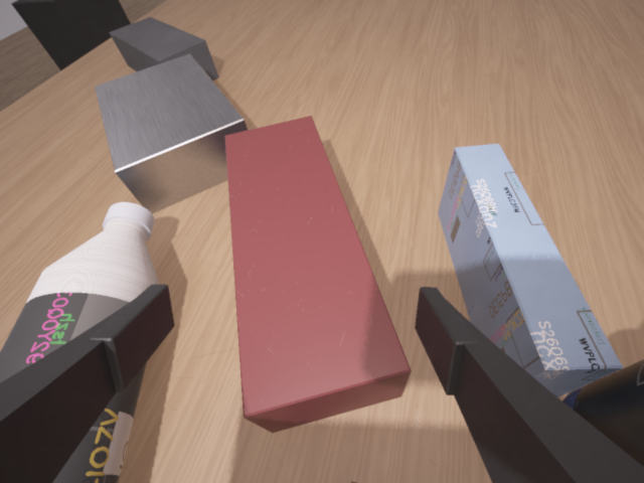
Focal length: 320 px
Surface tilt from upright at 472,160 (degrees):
90
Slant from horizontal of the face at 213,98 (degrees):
0
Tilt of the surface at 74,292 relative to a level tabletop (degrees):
20
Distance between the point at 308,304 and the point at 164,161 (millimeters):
182
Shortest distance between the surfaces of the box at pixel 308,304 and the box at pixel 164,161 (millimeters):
13
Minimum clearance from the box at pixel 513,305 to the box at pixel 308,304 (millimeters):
46
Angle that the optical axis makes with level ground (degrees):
52
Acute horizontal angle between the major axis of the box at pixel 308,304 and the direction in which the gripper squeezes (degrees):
77
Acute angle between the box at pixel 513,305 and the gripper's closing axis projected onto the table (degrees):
89
